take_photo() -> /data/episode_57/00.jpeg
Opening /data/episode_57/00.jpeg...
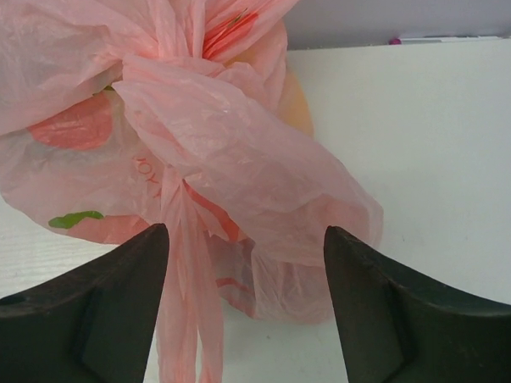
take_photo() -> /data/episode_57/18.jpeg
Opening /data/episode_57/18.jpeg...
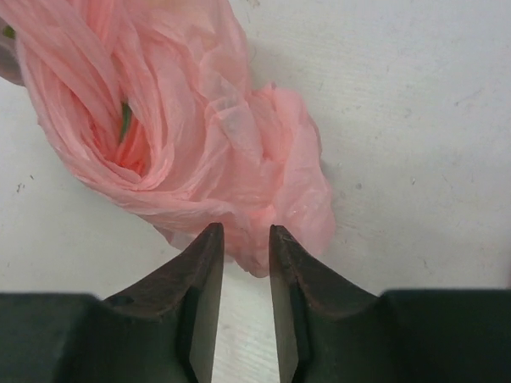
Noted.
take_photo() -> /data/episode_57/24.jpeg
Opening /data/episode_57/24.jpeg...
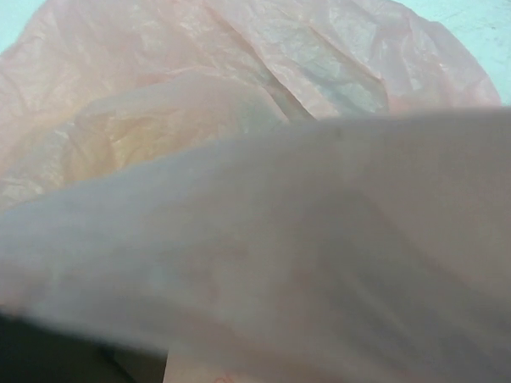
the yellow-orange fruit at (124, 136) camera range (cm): 24
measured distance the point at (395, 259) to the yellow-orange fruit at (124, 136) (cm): 18
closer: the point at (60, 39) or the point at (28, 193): point at (28, 193)
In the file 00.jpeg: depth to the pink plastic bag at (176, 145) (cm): 13
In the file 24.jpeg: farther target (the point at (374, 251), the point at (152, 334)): point at (374, 251)
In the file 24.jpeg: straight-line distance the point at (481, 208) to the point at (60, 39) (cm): 31
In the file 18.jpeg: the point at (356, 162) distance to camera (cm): 28
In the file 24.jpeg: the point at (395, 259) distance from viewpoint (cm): 19
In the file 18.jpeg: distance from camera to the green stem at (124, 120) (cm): 17
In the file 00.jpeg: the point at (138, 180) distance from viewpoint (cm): 19
